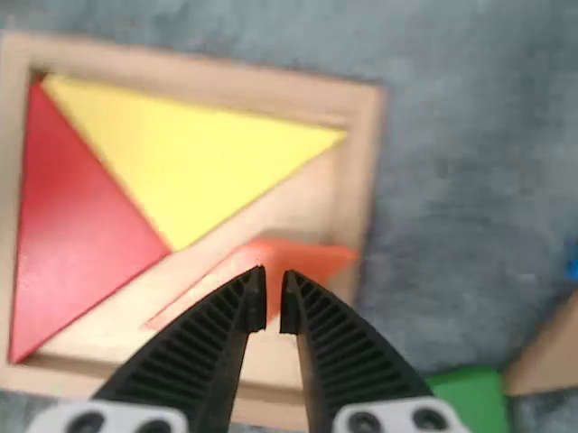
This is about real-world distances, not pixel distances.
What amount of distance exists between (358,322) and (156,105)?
91mm

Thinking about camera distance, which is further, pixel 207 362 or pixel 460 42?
pixel 460 42

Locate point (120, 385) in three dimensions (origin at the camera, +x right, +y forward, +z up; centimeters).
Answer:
(-3.1, 7.8, -3.3)

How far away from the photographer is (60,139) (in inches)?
5.20

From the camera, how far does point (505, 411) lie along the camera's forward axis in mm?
148

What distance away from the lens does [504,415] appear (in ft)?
0.486

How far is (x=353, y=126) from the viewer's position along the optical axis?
13.4cm

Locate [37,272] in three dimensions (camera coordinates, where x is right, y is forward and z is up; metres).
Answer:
(-0.082, 0.137, -0.020)

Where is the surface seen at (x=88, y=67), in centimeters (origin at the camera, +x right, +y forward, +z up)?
(-6.2, 13.0, 4.6)

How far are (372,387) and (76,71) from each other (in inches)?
4.94

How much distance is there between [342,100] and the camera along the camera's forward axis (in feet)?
0.437

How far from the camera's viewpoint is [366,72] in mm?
142

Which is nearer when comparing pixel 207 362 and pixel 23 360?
pixel 207 362

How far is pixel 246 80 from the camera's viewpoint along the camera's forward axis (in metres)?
0.132

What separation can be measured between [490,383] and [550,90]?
105 mm

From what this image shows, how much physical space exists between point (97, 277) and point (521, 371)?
15.5cm

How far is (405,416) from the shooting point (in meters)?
0.071

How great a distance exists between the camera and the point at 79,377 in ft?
0.459

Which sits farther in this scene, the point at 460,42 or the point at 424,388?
the point at 460,42

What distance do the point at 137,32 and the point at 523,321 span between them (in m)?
0.171

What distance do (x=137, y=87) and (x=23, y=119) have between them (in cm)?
3.7
